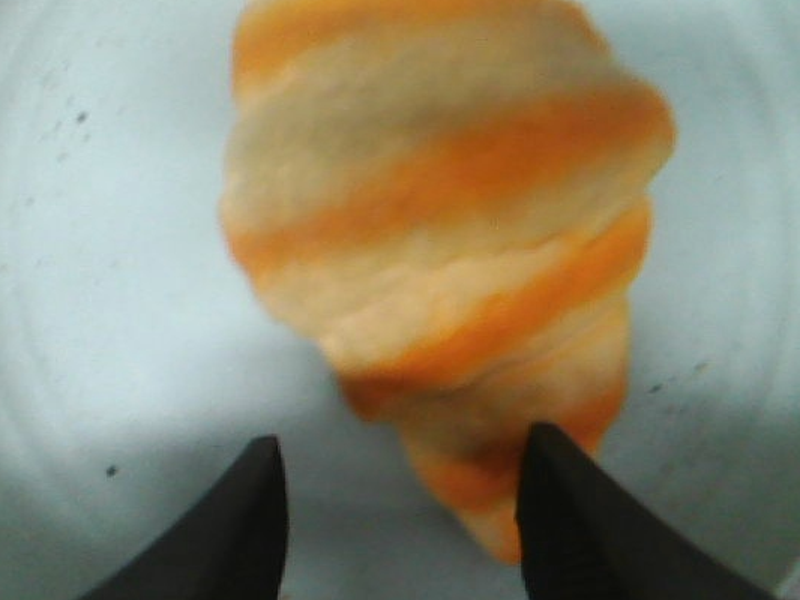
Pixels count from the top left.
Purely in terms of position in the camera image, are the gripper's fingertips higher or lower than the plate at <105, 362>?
lower
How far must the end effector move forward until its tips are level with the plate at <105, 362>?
about 3.1 cm
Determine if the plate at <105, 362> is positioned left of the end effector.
yep
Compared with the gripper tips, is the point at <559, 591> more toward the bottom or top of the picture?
bottom
